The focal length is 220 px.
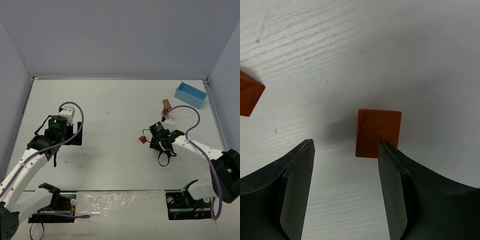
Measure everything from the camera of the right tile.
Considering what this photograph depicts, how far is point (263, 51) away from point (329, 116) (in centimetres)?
6.7

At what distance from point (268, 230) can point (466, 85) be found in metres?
0.15

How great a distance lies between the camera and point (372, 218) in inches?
7.81

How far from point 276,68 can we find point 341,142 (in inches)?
2.94

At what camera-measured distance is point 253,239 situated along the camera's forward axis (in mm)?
62

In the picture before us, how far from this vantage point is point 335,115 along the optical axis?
0.17 metres

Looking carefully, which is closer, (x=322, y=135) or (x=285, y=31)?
(x=285, y=31)

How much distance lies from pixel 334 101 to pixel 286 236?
10.0 centimetres

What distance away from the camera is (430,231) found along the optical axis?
0.06m

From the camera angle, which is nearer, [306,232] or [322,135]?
[322,135]

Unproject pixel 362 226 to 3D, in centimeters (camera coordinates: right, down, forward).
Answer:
(0.2, 9.6, 20.1)

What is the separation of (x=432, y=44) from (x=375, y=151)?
0.276 ft

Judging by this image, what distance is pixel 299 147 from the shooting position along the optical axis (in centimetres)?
12.7

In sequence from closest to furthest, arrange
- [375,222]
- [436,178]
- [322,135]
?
[436,178], [322,135], [375,222]

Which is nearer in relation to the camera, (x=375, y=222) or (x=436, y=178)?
(x=436, y=178)

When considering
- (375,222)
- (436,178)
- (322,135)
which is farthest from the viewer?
(375,222)

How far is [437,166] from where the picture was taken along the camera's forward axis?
7.24 inches

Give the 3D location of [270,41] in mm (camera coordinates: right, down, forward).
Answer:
(-64, -55, 151)

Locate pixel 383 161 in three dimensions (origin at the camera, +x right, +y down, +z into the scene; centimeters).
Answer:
(1.3, 2.3, 12.9)

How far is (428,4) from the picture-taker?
14.7 centimetres

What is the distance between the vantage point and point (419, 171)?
9.1 cm

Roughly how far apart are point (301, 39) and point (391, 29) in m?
0.06

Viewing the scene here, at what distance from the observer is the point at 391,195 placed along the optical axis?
10.5cm
